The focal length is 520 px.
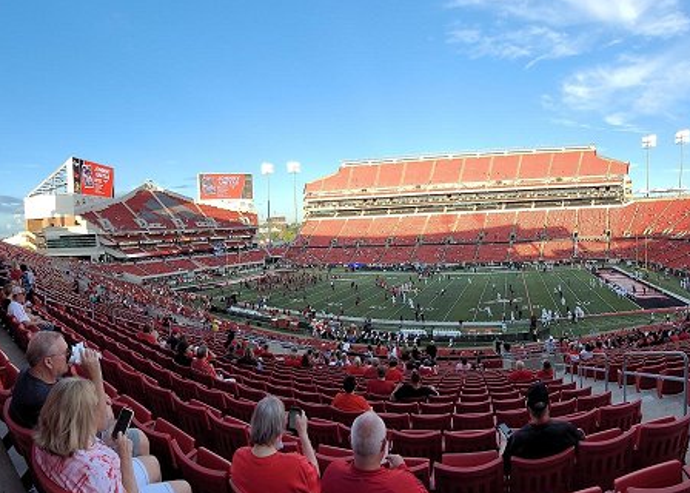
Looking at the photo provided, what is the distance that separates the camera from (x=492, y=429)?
18.1ft

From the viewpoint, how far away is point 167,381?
786 cm

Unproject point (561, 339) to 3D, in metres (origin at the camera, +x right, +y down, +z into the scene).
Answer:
(10.95, 4.77, 25.61)

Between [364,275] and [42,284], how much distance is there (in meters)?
45.7

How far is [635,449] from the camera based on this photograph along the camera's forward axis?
4439 millimetres

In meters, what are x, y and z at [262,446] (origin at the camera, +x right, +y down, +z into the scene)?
(-0.50, 1.23, 3.06)

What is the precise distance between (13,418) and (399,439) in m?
3.47

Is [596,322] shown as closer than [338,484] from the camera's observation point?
No

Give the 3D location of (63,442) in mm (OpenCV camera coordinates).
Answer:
(-1377, 968, 2469)

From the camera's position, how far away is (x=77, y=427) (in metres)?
2.49

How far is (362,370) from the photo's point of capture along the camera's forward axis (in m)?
12.9

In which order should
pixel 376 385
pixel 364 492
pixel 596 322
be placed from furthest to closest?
pixel 596 322 → pixel 376 385 → pixel 364 492

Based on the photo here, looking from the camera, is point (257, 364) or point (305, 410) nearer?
point (305, 410)

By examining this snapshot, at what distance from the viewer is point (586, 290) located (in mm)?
42007

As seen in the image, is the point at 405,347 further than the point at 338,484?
Yes

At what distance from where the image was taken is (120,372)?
734 centimetres

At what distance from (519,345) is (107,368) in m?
21.8

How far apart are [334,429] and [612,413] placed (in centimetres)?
340

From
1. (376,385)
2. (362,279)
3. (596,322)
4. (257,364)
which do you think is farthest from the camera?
(362,279)

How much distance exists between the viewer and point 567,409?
6953 mm

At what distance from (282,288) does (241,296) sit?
183 inches

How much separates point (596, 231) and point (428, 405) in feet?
256

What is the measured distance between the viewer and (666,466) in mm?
3208
